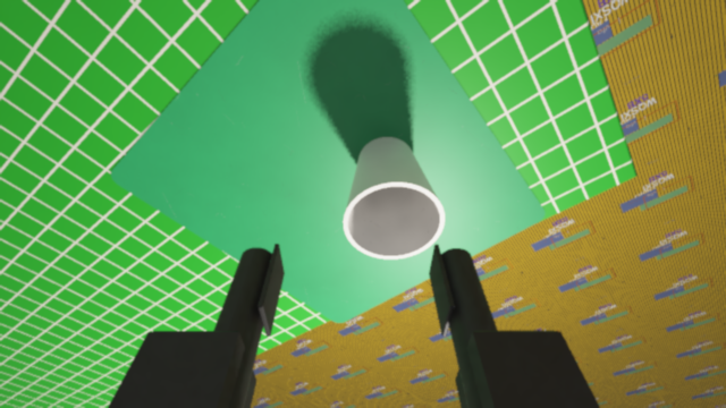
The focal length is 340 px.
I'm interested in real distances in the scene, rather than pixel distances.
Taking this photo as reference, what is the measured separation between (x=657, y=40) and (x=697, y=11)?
0.106m

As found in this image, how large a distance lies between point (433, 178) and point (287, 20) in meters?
0.176

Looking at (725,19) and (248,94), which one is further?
(725,19)

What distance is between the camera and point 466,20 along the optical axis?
240mm

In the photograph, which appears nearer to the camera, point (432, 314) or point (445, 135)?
point (445, 135)

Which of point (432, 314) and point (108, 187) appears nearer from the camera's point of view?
point (108, 187)

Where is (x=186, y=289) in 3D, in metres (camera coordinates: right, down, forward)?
(-0.212, 0.103, 0.414)

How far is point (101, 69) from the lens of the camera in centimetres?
25.7

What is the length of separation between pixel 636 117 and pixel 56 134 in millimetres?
1507

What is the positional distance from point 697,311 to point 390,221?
8.069 feet

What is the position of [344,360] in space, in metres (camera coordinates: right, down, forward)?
(-0.117, 0.981, 2.151)

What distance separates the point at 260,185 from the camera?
1.054 ft

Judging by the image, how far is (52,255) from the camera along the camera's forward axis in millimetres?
376

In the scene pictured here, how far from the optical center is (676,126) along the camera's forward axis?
1.200m

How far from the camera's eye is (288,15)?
235 millimetres

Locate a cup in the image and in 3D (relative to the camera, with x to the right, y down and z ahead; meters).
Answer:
[391,209], at (0.025, 0.004, 0.295)

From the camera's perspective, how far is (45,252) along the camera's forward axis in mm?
372

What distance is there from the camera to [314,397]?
8.053 ft
